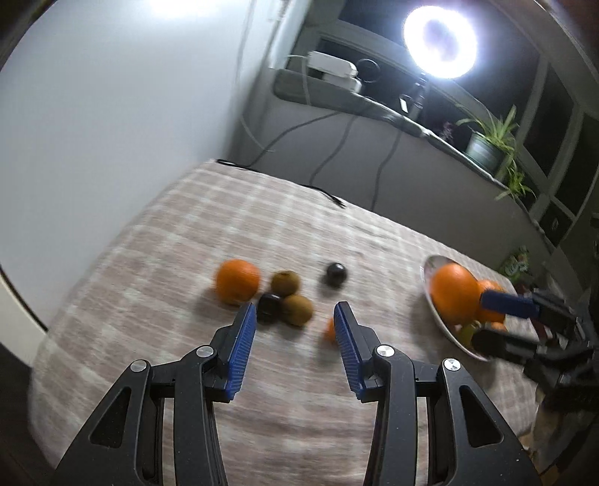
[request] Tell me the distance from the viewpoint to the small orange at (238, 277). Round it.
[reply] around 7 in
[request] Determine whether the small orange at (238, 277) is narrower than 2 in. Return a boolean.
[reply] true
